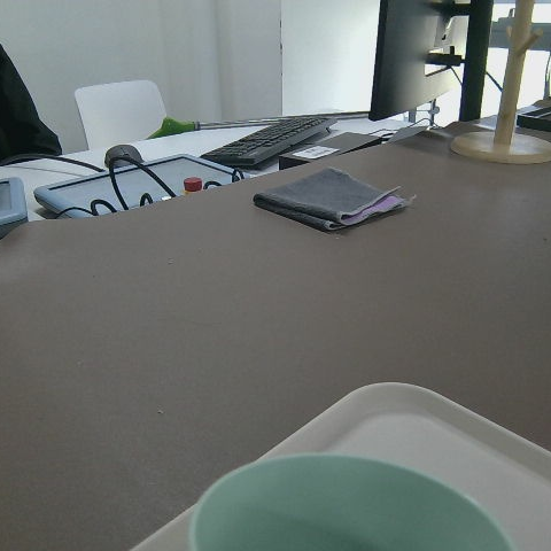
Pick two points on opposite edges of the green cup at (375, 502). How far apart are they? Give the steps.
Physical span ≈ 8.6 cm
Endpoints: (199, 502), (473, 502)
Apparent span = 473 − 199 = 274 px
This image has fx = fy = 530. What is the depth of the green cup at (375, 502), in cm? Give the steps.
Distance = focal length × physical span ÷ apparent span = 530 × 8.6 ÷ 274 = 16.6 cm
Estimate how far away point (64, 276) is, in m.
0.428
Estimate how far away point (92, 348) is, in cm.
34.1
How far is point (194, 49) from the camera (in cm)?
240.1
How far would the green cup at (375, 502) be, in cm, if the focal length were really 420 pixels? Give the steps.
Distance = focal length × physical span ÷ apparent span = 420 × 8.6 ÷ 274 = 13.2 cm
